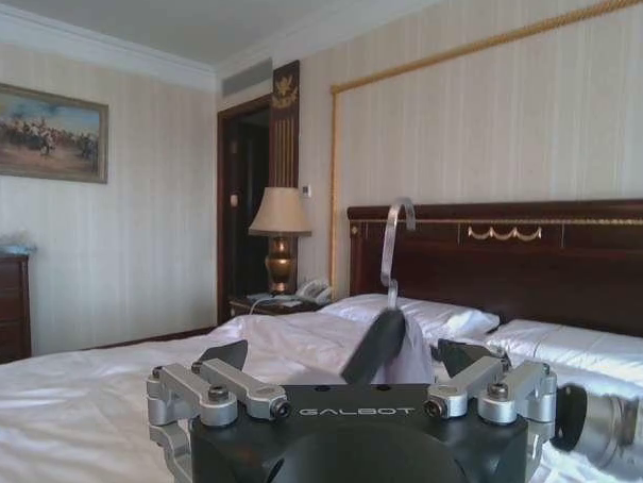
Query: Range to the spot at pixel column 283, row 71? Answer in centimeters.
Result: 319.5 cm
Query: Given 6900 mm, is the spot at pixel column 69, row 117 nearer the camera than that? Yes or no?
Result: yes
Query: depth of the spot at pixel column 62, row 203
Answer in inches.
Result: 123.9 in
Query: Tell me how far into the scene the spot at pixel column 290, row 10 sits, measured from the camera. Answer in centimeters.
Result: 288.5 cm
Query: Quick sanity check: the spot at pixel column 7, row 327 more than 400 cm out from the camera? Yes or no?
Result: no
